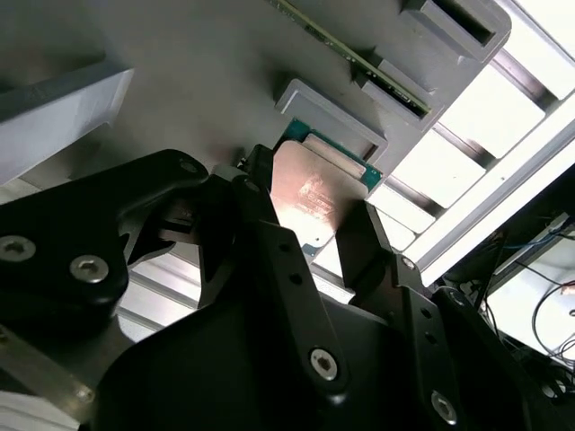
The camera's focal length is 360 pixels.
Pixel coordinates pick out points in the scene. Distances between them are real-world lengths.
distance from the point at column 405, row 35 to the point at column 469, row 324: 0.129 meters
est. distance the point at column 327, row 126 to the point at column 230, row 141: 0.053 meters
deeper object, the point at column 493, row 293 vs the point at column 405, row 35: the point at column 493, row 293
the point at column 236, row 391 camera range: 0.059 meters
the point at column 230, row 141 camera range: 0.191 meters
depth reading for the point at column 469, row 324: 0.098 meters
